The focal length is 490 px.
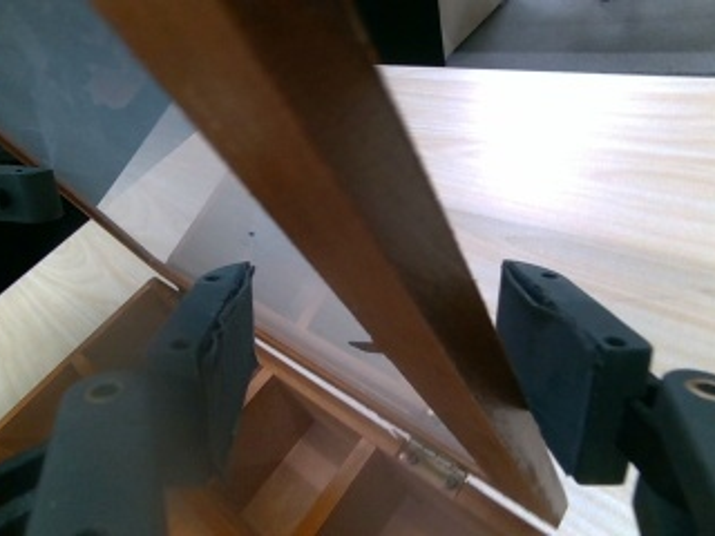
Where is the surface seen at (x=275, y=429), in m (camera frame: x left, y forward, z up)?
(0.041, 0.239, -0.080)

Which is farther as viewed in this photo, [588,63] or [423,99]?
[588,63]

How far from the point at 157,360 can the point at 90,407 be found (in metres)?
0.011

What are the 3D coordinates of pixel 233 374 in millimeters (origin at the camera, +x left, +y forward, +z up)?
(21, 83, -18)

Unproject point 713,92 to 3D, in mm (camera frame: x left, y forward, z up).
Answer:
(-229, 322, 113)

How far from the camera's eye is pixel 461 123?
394mm

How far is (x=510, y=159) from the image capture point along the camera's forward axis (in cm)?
34.5

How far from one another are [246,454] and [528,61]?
1716mm

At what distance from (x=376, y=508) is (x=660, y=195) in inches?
9.06

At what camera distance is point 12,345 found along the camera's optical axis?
0.399 m

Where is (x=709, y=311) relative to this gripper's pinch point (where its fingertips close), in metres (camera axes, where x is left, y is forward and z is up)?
(-0.158, 0.117, -0.011)

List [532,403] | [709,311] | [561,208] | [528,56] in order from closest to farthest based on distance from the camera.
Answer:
[532,403] → [709,311] → [561,208] → [528,56]

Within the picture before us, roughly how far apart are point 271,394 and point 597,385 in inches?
7.04

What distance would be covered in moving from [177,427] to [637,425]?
6.6 centimetres

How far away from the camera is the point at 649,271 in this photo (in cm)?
25.2

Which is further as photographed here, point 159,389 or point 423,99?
point 423,99

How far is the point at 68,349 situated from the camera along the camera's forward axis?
1.214ft

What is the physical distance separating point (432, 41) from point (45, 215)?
1345 mm

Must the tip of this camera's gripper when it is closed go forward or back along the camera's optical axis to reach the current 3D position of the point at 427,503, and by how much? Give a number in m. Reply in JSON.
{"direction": "forward", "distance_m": 0.096}

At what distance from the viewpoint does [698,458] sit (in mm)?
56

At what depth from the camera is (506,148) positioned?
355 millimetres

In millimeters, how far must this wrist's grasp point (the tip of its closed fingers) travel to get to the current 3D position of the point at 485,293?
176

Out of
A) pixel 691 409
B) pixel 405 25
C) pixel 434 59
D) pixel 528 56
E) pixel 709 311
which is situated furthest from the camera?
pixel 528 56

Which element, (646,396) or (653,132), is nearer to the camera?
(646,396)

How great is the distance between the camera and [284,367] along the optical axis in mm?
222

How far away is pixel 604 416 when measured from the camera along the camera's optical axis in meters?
0.074

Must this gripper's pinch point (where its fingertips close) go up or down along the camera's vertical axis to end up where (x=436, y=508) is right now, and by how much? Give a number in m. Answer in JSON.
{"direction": "down", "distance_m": 0.092}
